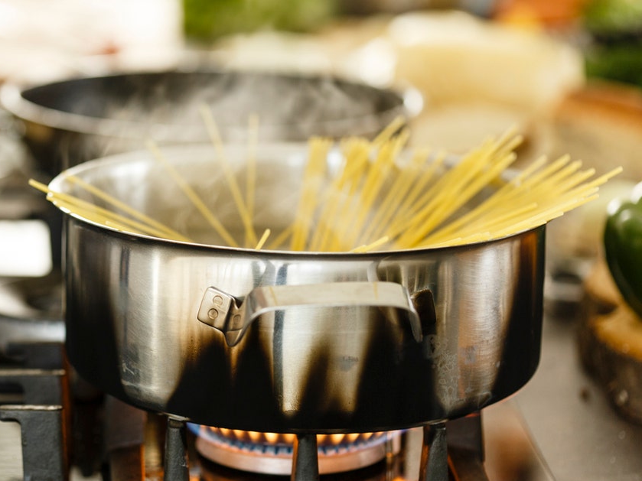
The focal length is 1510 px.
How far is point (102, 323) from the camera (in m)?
0.727
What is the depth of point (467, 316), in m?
0.694
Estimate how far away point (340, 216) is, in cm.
86.5
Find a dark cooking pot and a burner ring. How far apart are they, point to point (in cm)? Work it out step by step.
Dark cooking pot: pixel (288, 310), depth: about 66.9 cm
Burner ring: pixel (283, 449), depth: about 77.0 cm
Offset across the image: about 7.5 cm
Depth offset = 77.0 - 66.9 = 10.1 cm
Total distance = sqrt(offset across the image^2 + depth offset^2) = sqrt(7.5^2 + 10.1^2) = 12.6 cm
